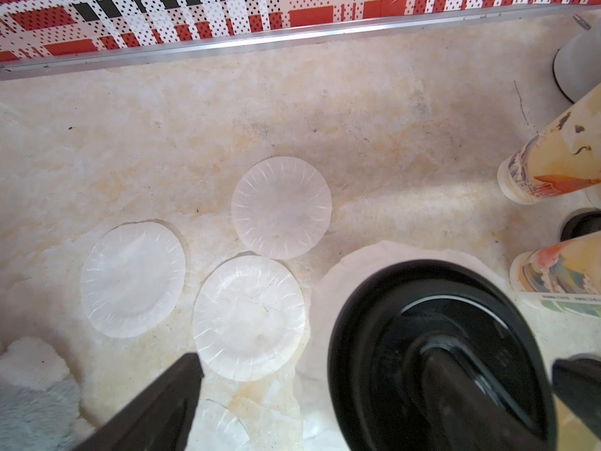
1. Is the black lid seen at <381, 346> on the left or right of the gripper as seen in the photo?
right
